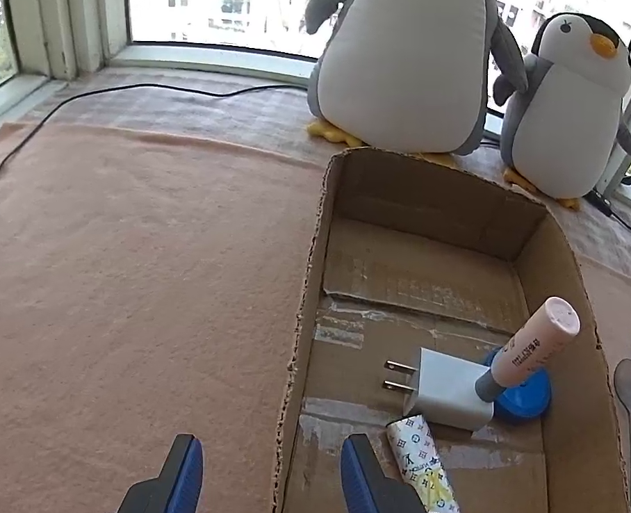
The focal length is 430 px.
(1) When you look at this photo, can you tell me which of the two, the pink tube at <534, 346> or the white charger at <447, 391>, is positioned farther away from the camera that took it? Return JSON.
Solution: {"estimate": "white charger"}
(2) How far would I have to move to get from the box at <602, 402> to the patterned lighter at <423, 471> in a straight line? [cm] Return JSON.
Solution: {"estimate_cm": 10.8}
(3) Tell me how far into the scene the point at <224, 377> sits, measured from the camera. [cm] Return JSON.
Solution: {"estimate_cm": 22.2}
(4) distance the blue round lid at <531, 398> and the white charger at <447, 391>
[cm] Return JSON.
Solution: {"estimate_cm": 6.4}
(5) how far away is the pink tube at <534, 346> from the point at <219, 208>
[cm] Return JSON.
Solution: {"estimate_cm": 23.7}
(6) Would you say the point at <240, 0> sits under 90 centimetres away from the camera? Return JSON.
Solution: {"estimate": true}
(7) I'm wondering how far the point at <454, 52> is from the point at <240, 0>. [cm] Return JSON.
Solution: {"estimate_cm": 28.7}
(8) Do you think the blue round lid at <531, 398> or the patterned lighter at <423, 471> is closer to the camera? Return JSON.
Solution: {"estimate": "patterned lighter"}
